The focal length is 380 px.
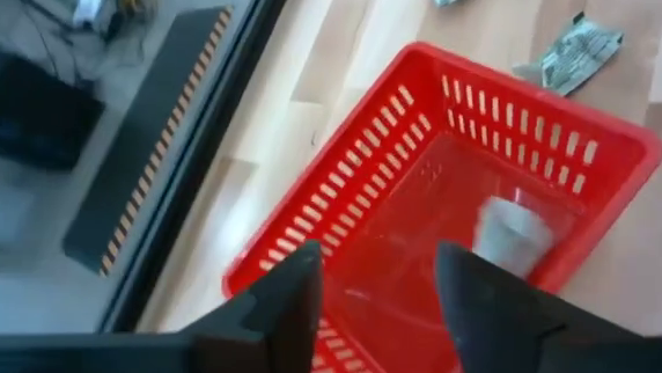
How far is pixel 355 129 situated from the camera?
0.183 metres

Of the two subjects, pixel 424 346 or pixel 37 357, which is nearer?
pixel 37 357

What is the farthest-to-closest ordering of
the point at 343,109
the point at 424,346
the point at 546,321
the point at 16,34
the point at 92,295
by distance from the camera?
1. the point at 16,34
2. the point at 92,295
3. the point at 343,109
4. the point at 424,346
5. the point at 546,321

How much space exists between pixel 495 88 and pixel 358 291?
122 millimetres

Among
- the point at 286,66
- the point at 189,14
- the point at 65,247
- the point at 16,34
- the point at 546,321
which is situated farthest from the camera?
the point at 16,34

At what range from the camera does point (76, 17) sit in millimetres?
2497

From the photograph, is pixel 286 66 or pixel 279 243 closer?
pixel 279 243

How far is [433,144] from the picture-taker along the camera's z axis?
0.212 metres

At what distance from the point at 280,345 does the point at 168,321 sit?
0.239 metres

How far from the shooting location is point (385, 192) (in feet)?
0.697

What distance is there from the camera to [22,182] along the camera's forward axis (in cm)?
234.7

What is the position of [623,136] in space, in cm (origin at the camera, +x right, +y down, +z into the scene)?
(9.8, -1.7, 12.1)

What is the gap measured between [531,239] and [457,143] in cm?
6.8

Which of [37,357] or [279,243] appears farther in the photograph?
[279,243]

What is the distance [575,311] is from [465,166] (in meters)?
0.142

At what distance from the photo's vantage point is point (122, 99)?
2.137 m

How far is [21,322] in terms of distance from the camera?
1.820m

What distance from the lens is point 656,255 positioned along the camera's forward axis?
0.148m

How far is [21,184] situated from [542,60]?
2924mm

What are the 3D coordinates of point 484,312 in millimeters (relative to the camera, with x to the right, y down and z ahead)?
(31, 26, 74)

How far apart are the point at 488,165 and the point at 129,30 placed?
109.95 inches

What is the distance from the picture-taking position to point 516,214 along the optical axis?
6.49 inches

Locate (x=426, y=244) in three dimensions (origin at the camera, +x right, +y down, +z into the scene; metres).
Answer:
(0.050, 0.031, 0.194)
